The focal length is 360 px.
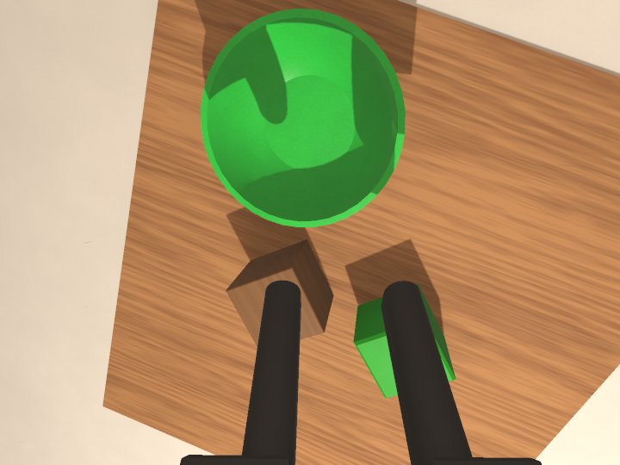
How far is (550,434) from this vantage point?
0.21 metres

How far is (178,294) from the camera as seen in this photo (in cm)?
23.1

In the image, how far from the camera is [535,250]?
0.18 m

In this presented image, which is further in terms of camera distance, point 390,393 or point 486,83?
point 390,393

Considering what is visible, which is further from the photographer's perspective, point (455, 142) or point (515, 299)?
point (515, 299)

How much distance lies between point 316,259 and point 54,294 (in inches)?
7.67

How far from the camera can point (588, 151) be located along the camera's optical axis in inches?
6.32

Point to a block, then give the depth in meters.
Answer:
(285, 267), 0.170 meters

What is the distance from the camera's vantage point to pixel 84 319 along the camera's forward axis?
0.26m

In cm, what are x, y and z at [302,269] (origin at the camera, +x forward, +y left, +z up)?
(17.8, 0.4, -1.9)

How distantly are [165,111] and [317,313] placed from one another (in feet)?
0.44

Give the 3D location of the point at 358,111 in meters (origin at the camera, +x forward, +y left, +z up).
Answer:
(0.168, -0.023, 0.057)

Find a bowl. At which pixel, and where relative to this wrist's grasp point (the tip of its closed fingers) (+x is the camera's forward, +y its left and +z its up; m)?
(302,118), offset (0.053, 0.014, 0.078)

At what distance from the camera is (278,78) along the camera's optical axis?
0.17 m

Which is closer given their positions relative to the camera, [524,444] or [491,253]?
[491,253]

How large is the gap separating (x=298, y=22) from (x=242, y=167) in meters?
0.07

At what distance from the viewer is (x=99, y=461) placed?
0.31 m

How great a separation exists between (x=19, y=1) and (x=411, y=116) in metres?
0.21

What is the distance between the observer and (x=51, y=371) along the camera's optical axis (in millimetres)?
283
